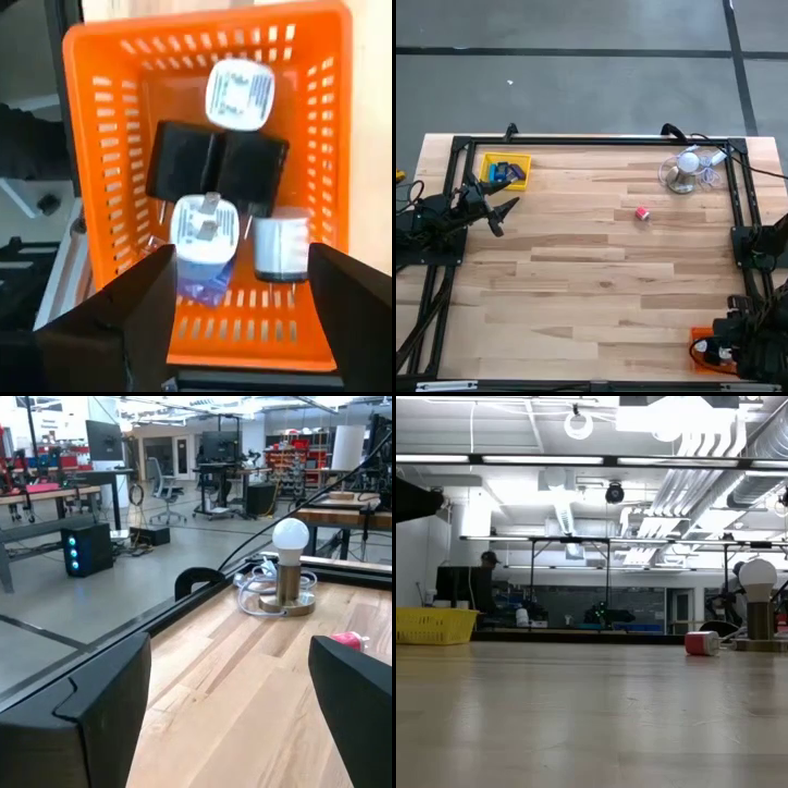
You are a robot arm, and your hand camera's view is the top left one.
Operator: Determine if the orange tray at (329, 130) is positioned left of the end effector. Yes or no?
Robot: No
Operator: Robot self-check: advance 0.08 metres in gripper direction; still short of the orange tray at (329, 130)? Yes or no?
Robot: No
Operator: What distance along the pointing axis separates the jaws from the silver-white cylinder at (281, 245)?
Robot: Approximately 5.9 centimetres
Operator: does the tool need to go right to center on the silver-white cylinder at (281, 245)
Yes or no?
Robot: Yes
